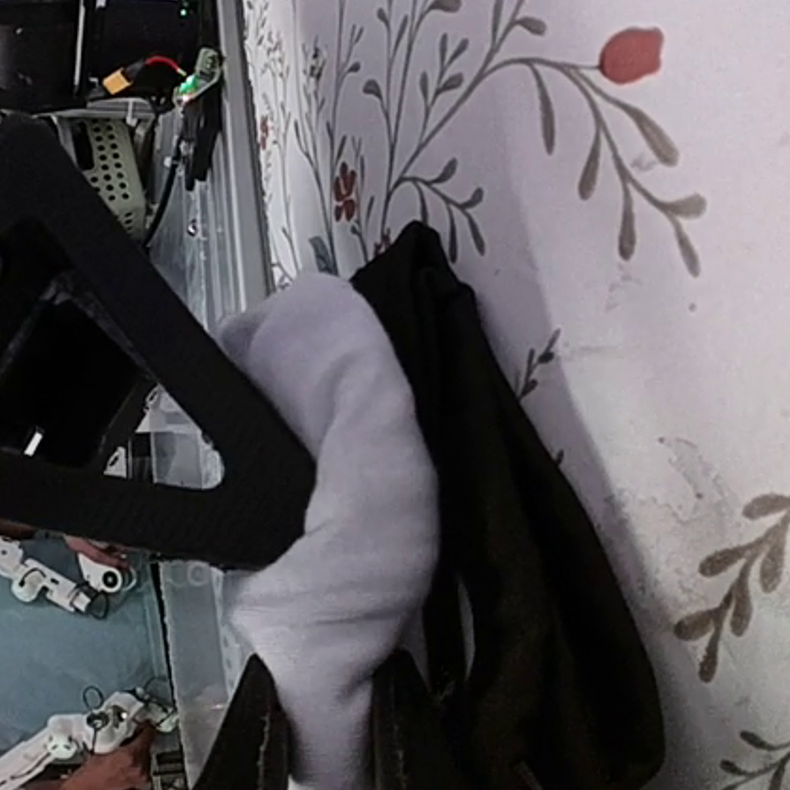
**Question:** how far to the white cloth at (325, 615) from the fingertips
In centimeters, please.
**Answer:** Around 2.2cm.

